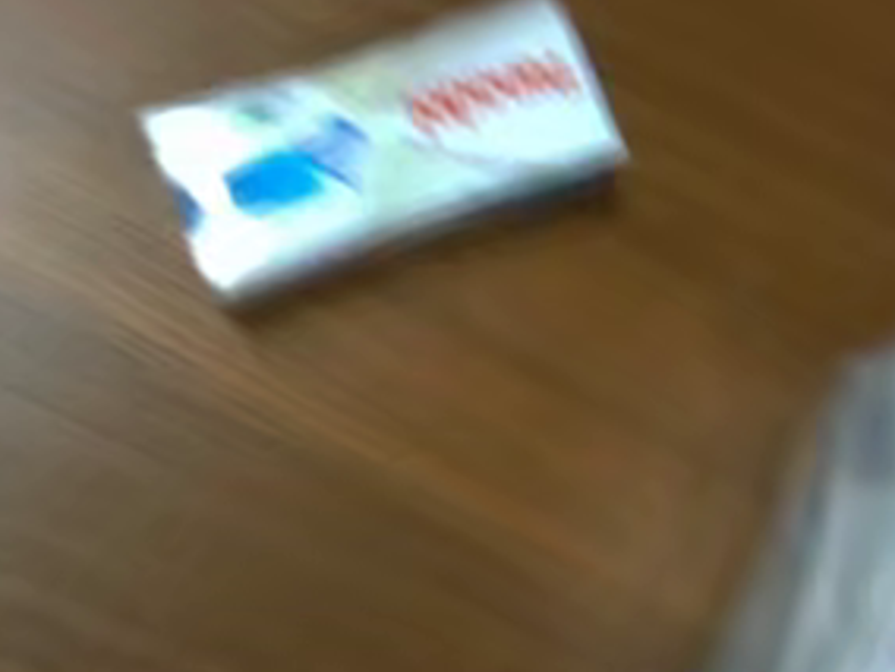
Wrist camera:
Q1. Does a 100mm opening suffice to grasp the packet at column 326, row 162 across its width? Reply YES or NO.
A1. YES

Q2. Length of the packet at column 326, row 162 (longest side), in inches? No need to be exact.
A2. 5

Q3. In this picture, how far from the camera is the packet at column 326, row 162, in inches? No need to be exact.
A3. 11

